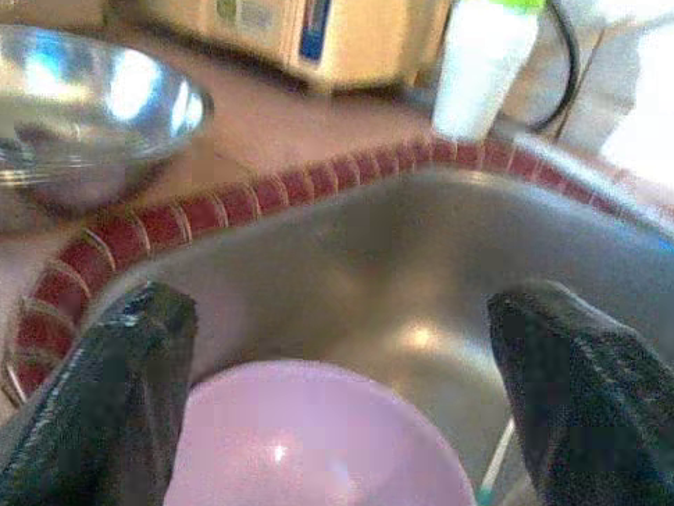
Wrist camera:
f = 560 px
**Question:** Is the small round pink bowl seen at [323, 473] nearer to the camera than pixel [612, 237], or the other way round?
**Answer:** small round pink bowl seen at [323, 473]

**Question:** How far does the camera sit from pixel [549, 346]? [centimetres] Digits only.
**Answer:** 8.2

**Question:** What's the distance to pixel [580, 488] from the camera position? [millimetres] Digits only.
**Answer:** 72

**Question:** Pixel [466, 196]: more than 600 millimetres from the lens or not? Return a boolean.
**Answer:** false

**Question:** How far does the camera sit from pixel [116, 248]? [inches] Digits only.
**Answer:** 7.7

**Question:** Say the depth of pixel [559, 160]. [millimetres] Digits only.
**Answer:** 363

